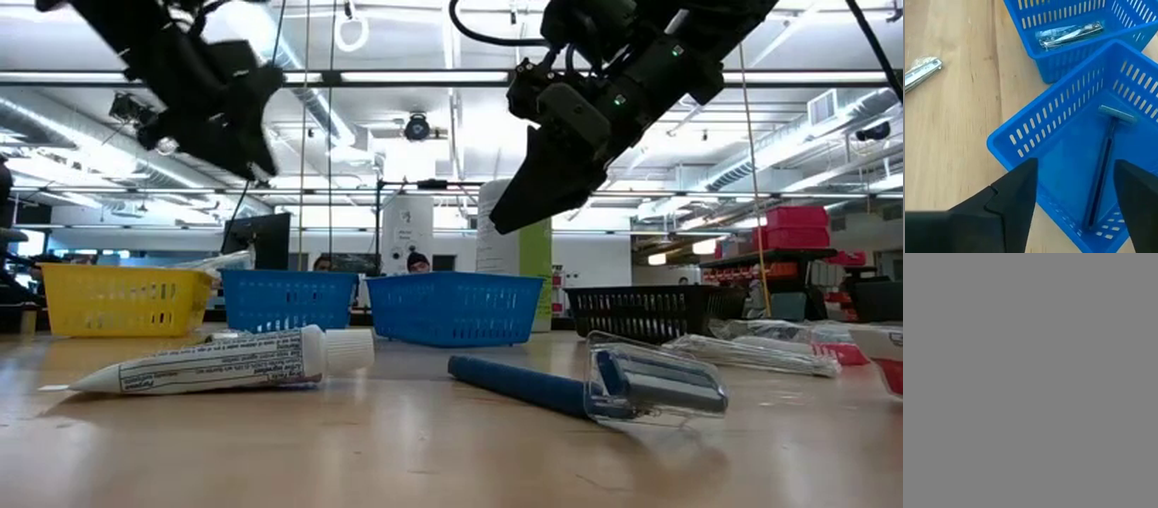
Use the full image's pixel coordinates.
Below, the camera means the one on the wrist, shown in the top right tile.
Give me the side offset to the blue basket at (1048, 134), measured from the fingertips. Left 0.021 m
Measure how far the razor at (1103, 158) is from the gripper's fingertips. About 0.106 m
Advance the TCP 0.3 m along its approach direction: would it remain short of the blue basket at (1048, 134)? No
